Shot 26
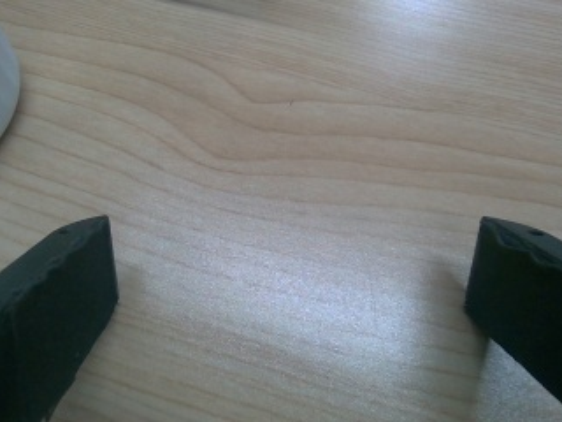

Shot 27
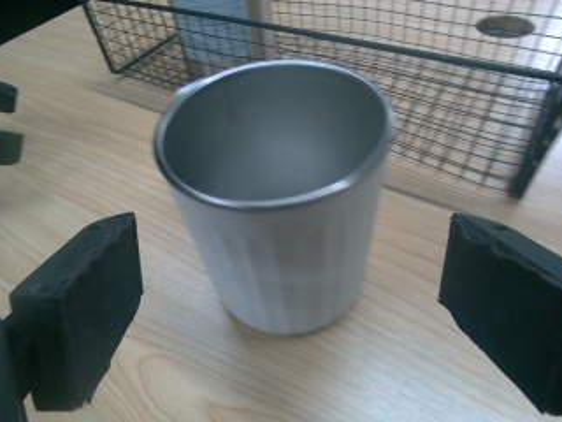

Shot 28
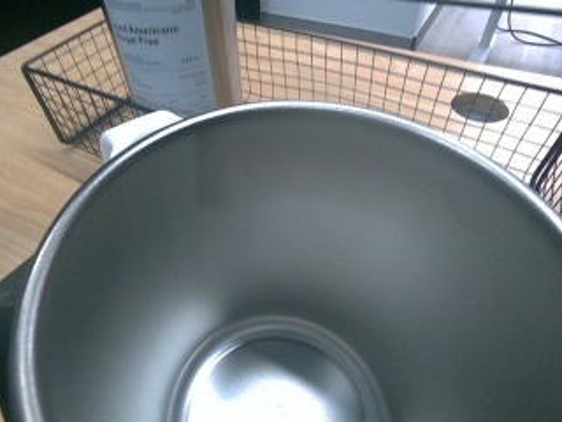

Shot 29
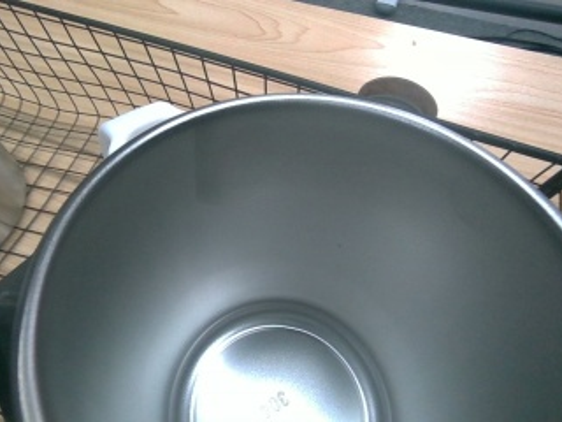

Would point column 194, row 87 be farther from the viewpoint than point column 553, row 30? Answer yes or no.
No
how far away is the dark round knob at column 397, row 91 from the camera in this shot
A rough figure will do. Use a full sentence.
The dark round knob at column 397, row 91 sits about 249mm away.
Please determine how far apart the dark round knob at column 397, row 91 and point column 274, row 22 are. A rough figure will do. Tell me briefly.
The distance is about 109mm.
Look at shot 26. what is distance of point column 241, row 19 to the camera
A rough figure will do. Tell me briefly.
The camera is 148mm from point column 241, row 19.
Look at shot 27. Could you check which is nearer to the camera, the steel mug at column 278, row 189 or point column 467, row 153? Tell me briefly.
Going with the steel mug at column 278, row 189.
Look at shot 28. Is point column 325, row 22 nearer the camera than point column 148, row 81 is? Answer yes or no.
No
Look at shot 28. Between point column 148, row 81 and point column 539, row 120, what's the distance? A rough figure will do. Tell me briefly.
Around 333mm, point to point.
